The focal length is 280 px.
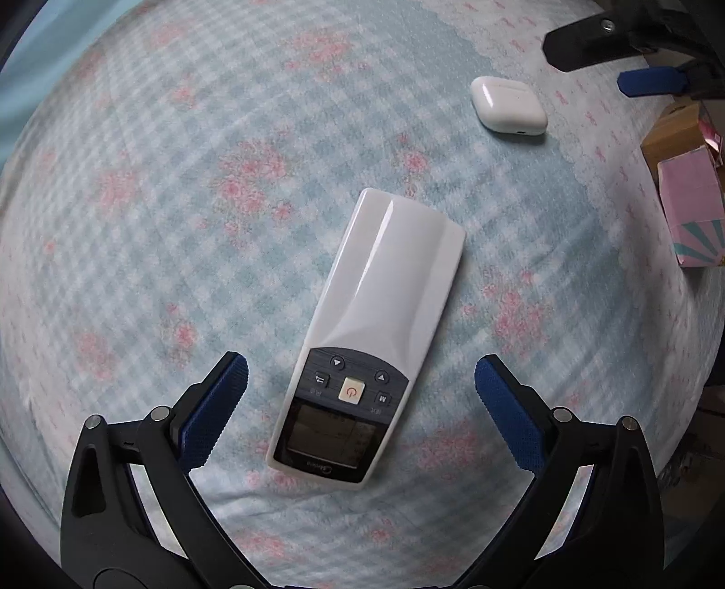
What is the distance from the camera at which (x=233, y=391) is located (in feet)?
0.32

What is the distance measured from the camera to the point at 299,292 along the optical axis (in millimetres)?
142

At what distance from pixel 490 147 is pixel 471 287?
0.10 m

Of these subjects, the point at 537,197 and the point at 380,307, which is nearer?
the point at 380,307

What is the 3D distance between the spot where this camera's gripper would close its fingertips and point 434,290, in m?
0.05

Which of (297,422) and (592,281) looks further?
(592,281)

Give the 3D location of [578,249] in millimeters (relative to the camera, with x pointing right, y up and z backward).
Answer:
(163, 25, -161)

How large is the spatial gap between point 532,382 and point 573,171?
0.17 metres

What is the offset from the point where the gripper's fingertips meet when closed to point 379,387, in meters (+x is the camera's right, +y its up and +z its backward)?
(0.009, -0.016, 0.001)

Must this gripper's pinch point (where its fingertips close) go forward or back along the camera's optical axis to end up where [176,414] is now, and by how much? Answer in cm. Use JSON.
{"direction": "back", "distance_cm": 6.7}

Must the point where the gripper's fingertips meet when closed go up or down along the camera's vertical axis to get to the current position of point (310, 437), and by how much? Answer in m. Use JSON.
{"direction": "down", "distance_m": 0.045}

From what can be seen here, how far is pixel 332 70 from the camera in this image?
149 mm

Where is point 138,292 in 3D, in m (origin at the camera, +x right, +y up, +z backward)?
(-0.139, -0.006, -0.132)

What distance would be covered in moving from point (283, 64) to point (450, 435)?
272 millimetres

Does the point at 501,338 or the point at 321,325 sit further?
the point at 501,338

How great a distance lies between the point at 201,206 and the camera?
13.8 cm

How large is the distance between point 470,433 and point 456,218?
0.13 meters

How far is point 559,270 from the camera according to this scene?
0.16m

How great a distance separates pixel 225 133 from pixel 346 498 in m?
0.24

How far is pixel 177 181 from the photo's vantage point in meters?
0.14

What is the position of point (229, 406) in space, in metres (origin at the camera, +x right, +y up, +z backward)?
(-0.052, -0.048, -0.092)

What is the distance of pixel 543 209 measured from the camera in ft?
0.52

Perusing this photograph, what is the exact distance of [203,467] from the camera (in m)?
0.13

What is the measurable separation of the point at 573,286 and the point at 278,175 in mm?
211

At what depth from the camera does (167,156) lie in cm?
13.6
